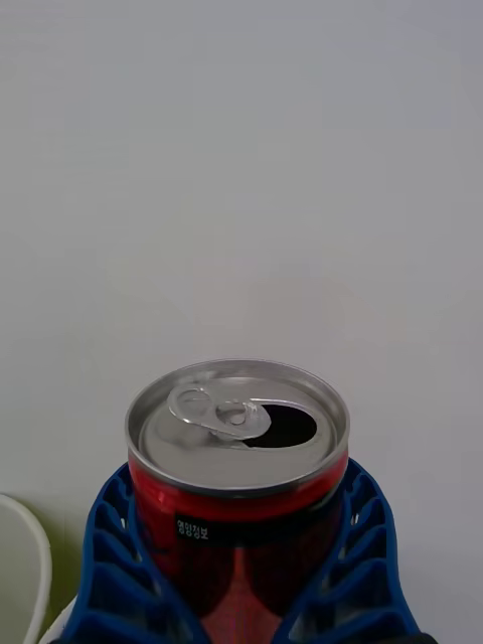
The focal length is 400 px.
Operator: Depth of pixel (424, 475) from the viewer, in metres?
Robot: The camera is 0.230 metres from pixel (424, 475).
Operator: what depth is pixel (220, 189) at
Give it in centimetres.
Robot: It's 18.9 centimetres away.
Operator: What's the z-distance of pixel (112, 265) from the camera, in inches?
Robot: Maybe 8.4 inches.
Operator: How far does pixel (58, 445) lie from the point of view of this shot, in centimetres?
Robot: 26.4 centimetres or so.
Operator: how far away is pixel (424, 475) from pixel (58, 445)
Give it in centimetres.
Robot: Around 23.2 centimetres.
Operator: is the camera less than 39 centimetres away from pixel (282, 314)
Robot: yep
